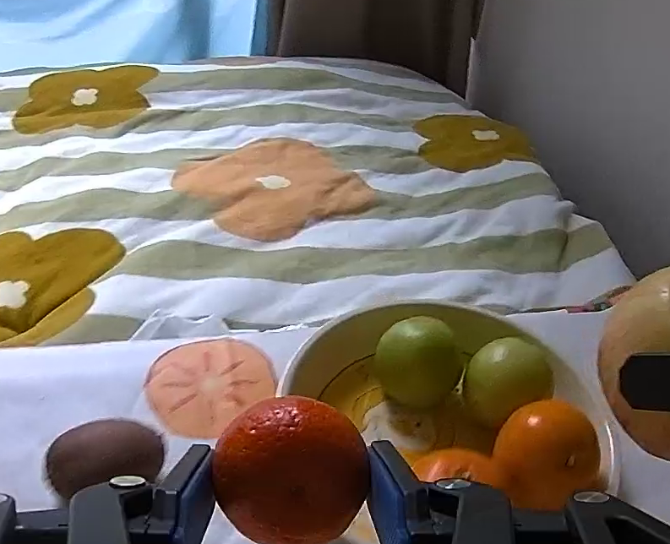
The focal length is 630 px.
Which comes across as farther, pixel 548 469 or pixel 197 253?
pixel 197 253

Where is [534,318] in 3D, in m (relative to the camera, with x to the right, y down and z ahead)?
(0.157, 0.034, 0.478)

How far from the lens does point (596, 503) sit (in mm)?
95

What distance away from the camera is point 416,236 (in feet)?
2.88

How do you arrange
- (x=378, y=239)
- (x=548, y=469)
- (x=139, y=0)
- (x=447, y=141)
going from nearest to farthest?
(x=548, y=469)
(x=378, y=239)
(x=447, y=141)
(x=139, y=0)

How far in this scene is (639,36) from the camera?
0.97 meters

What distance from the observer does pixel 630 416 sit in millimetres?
197

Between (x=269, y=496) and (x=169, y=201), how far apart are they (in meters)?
0.79

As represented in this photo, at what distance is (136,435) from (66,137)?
85.3cm

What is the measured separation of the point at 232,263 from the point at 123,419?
0.47 m

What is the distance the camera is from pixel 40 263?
73.7 cm

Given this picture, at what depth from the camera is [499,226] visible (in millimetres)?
893

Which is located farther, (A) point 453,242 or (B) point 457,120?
(B) point 457,120

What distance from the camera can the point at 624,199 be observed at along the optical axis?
108.2 cm

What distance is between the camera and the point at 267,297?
2.434 ft

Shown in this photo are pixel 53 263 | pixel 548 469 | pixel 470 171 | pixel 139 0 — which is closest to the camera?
pixel 548 469

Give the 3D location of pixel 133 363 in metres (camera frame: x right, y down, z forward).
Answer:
(-0.131, 0.059, 0.393)

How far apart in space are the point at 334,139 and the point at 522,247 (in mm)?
387

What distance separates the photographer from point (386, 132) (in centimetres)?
112.1

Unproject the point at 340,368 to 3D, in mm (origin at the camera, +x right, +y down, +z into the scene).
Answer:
(3, 60, 392)

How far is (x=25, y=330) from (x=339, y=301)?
0.37 meters

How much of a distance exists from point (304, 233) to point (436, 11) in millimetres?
928

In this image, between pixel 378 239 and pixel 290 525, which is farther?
pixel 378 239
